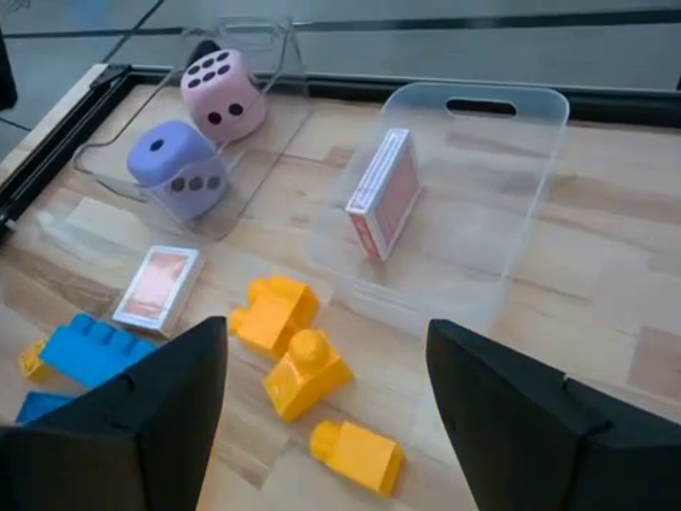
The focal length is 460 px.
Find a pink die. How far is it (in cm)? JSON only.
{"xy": [226, 105], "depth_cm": 53.6}
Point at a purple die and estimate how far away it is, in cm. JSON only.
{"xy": [176, 168], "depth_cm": 47.0}
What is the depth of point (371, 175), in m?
0.372
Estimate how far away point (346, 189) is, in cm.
47.0
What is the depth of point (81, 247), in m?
0.582
